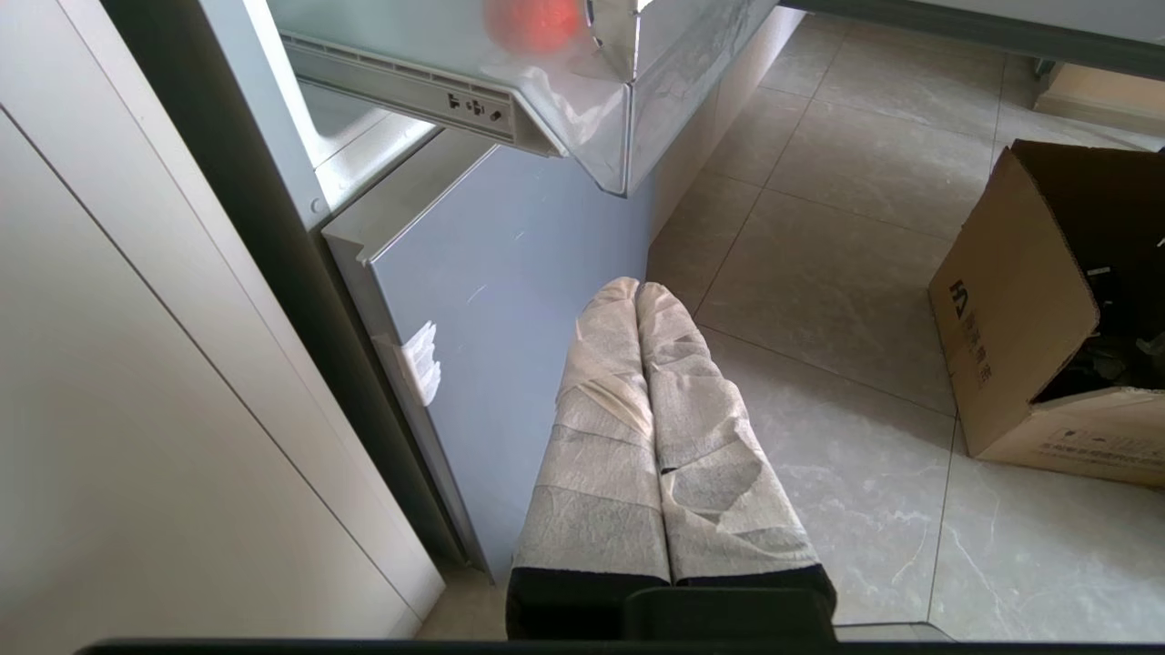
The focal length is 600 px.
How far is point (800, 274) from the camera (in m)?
1.55
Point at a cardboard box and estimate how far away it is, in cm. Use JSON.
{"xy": [1009, 318], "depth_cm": 113.4}
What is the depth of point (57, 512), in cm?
37.5
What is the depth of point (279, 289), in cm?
51.2
